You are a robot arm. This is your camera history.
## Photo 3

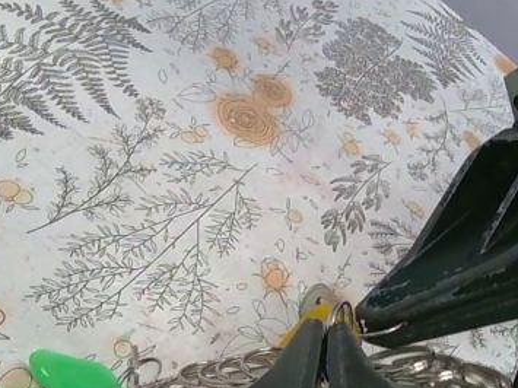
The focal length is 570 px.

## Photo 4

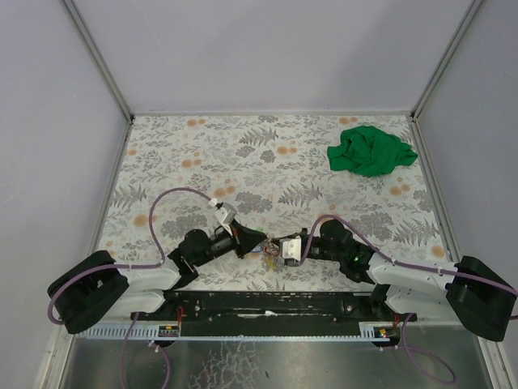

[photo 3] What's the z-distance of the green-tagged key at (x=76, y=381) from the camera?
22.8 centimeters
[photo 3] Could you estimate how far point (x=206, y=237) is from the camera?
30.4 centimeters
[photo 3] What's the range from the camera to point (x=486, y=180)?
18.2 centimeters
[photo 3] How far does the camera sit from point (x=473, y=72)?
55.8 centimeters
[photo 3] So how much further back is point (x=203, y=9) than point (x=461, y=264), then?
28.1 centimeters
